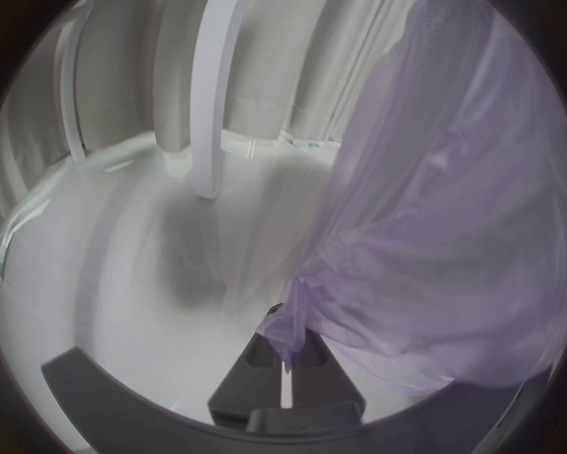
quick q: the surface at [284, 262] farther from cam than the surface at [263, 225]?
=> no
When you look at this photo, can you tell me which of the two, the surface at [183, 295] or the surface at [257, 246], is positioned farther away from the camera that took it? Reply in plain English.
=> The surface at [257, 246].
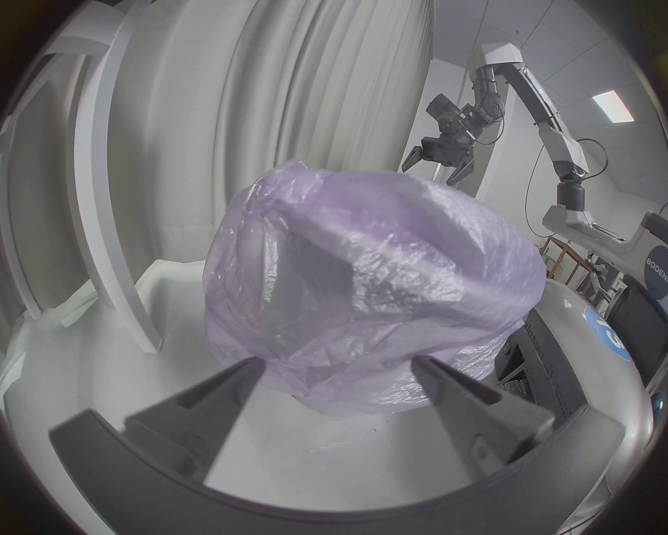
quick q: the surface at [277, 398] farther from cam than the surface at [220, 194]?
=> no
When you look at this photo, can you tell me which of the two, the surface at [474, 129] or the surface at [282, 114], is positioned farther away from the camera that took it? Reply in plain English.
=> The surface at [282, 114].
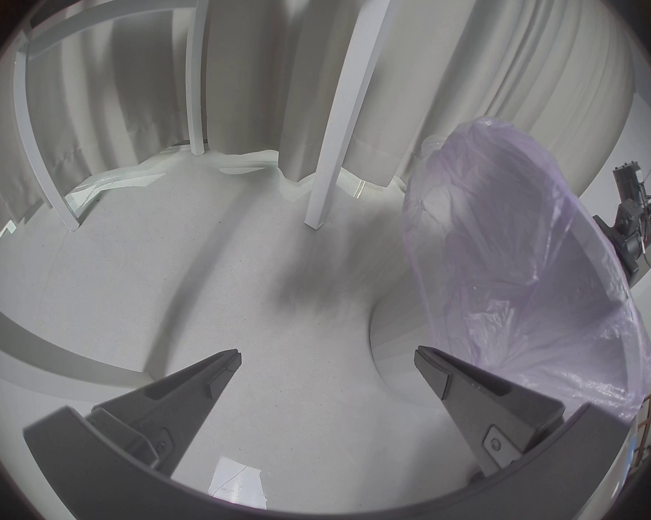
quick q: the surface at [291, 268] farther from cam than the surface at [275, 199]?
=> no
